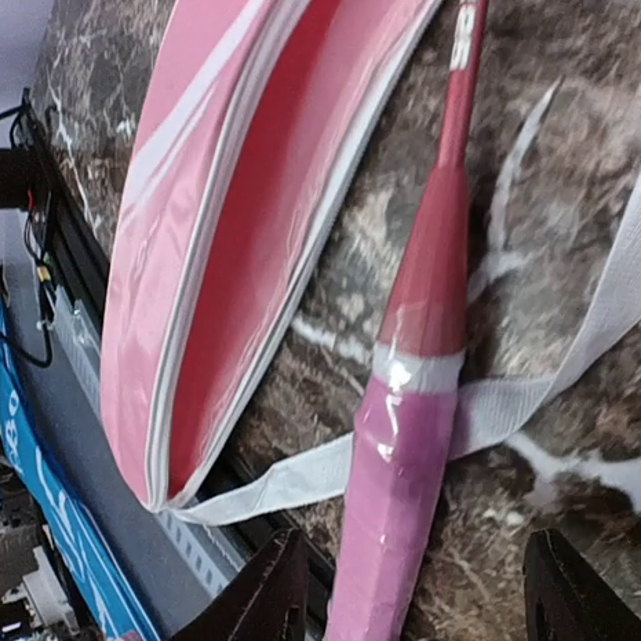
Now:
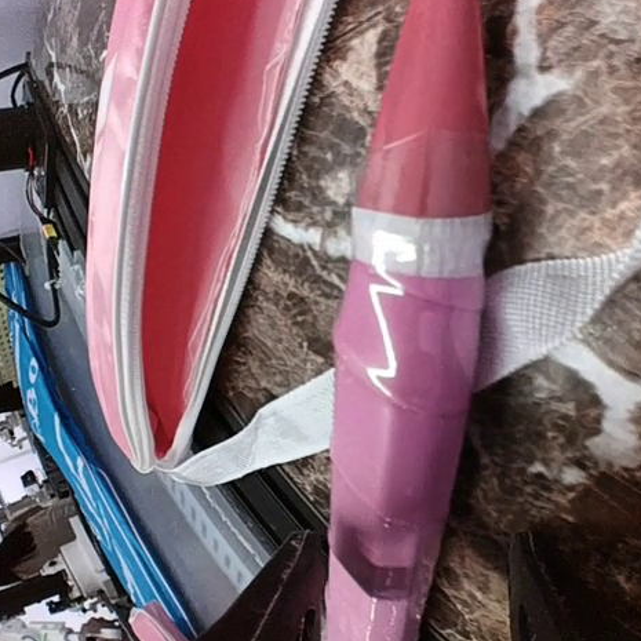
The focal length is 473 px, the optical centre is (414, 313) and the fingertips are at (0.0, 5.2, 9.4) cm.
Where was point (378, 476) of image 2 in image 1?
[382, 519]
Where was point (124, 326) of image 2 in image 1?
[163, 397]
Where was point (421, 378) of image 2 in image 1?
[415, 456]
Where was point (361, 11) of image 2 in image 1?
[377, 172]
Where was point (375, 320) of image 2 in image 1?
[388, 420]
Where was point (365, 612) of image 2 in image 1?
[363, 622]
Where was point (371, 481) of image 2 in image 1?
[377, 522]
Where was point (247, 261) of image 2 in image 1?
[271, 350]
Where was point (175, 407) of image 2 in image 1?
[191, 459]
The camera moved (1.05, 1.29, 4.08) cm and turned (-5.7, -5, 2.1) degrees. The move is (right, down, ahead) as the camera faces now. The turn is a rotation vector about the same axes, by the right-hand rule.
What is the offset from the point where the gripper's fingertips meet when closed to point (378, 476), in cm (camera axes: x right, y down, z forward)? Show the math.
Match in image 1: (382, 519)
Lens distortion: noticeable, but triangulation still works here
With the camera's turn undone = (382, 519) rotated by (5.7, 5, -2.1) degrees = (430, 465)
Parallax in x = 430 - 378 = 52 px
Pixels from centre = 430 - 414 = 16 px
Depth = (focal length * move right - pixels from centre * move ahead) / parallax = (473 * 1.05 - 16 * 4.08) / 52 = (496.65 - 65.28) / 52 = 431.37 / 52 = 8.3 cm
Right of the camera: about -0.7 cm
Down from the camera: about 3.0 cm
Offset = (right, down, depth) - fingertips = (-0.7, 3.0, 8.3) - (0.0, 5.2, 9.4) = (-0.7, -2.2, -1.1) cm
Is that point where the fingertips would close? no
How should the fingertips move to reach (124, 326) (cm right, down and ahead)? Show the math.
Match in image 1: (163, 397)
Lens distortion: too large to triangulate
Estimated depth: about 12.9 cm
Right of the camera: about -9.1 cm
Down from the camera: about 0.4 cm
Offset = (right, down, depth) - fingertips = (-9.1, 0.4, 12.9) - (0.0, 5.2, 9.4) = (-9.1, -4.8, 3.5) cm
Is that point where the fingertips would close? no
